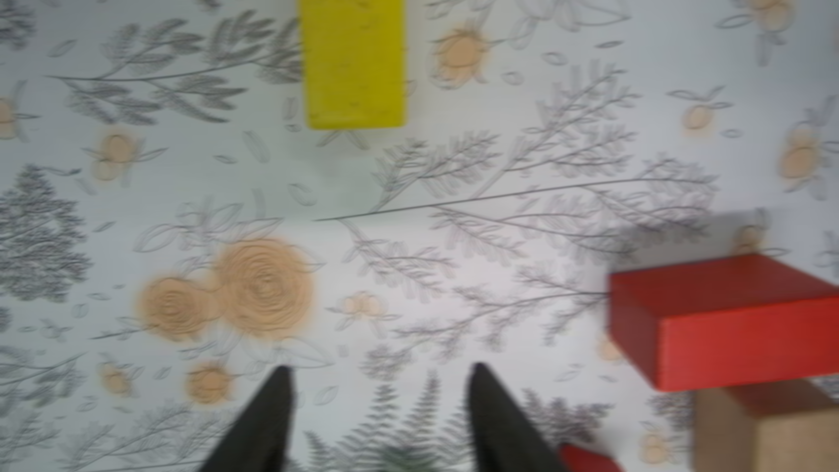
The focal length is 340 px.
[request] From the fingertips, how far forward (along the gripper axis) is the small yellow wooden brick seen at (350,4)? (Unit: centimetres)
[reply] 4.3 cm
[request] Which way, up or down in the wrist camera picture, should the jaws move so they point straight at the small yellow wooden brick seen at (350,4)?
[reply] Up
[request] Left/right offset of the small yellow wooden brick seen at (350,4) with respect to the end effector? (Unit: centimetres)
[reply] Left by 0.7 cm
